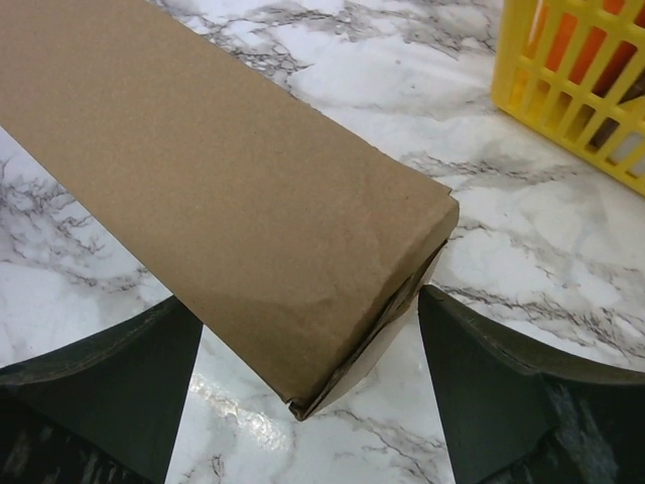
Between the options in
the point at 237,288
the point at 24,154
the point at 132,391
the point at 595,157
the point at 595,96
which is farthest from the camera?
the point at 24,154

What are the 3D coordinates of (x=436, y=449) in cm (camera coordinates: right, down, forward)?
(6.9, 12.7, 24.4)

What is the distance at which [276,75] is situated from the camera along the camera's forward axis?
1.119 feet

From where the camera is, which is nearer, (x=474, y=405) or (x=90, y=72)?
(x=474, y=405)

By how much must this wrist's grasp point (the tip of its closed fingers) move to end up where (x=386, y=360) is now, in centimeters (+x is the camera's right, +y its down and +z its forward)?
(4.7, 5.8, 11.4)

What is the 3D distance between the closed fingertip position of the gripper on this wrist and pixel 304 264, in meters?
0.036

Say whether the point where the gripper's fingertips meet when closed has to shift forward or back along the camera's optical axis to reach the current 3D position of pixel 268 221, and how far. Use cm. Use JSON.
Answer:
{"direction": "back", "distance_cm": 2.9}

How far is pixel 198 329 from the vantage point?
0.145 m

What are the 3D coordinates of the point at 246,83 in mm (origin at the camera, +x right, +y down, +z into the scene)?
(-27, -55, 136)

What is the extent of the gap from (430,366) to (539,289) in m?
0.164

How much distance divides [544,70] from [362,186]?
17.7 centimetres

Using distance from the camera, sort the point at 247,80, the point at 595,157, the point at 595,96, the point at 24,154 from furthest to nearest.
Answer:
1. the point at 24,154
2. the point at 595,157
3. the point at 595,96
4. the point at 247,80

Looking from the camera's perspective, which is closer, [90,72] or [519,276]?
[90,72]

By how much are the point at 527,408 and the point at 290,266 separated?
69 mm

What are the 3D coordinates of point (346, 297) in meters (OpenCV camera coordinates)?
(0.006, 0.015, 0.111)

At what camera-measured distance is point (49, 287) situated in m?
0.321

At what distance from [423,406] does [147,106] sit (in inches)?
8.95

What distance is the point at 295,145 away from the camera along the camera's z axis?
0.415 ft

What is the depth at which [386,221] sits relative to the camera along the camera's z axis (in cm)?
11.5

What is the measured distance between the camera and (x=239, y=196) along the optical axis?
0.124 meters

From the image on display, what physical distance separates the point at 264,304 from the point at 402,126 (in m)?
0.236

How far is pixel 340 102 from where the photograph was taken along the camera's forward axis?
1.059 ft

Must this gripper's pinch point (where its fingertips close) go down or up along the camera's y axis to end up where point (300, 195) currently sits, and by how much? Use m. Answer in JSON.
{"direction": "up", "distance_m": 0.035}

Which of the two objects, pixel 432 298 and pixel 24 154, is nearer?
pixel 432 298

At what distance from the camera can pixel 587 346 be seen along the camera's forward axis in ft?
0.805

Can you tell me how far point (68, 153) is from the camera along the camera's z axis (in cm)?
13.7

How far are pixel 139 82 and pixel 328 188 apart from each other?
82 millimetres
